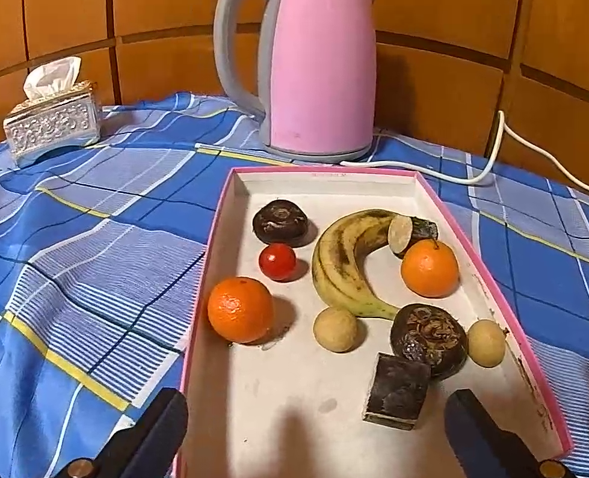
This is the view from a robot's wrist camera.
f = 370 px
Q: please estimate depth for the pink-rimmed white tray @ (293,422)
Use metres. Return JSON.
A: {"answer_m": 0.170}
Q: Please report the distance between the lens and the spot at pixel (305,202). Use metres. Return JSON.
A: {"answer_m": 0.352}
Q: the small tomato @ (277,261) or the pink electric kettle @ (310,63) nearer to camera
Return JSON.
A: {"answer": "small tomato"}
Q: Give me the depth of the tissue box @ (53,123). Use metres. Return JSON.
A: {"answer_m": 0.491}
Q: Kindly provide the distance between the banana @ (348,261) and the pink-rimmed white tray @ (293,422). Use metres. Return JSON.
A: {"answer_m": 0.112}
